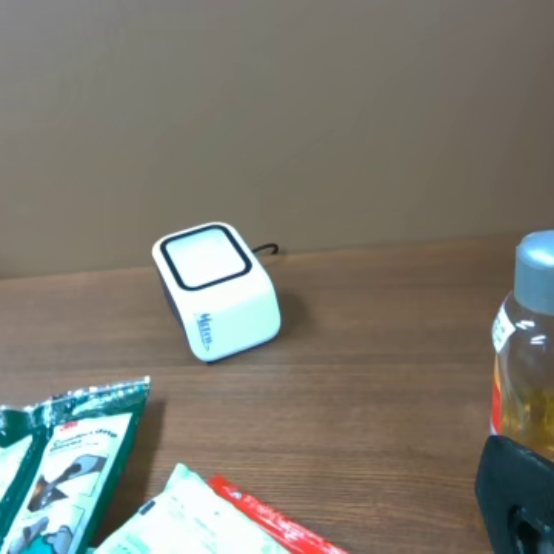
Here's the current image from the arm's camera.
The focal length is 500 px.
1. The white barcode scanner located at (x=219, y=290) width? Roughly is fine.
0.09 meters
